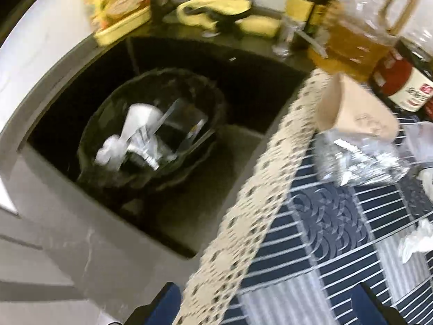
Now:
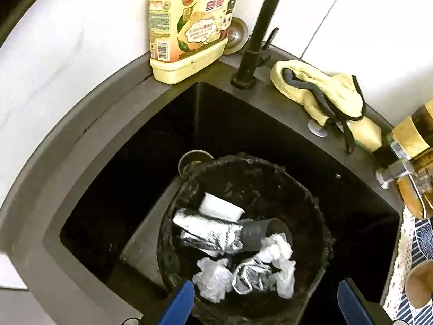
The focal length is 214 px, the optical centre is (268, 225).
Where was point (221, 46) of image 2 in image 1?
[143, 13]
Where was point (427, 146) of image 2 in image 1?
[310, 4]
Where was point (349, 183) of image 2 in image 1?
[247, 61]
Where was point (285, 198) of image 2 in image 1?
[196, 95]
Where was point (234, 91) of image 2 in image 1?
[150, 34]
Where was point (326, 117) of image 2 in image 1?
[214, 22]
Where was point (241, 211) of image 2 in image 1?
[156, 112]
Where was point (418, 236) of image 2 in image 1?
hidden
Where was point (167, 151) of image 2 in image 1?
[112, 90]
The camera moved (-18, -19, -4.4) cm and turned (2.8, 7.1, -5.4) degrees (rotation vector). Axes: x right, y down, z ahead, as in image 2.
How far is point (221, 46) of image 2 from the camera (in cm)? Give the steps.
In image 1: (143, 13)
Lens distortion: too large to triangulate
Estimated depth ≈ 25.4 cm
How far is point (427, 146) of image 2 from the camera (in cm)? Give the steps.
In image 1: (310, 4)
Lens distortion: too large to triangulate
Estimated depth ≈ 25.0 cm
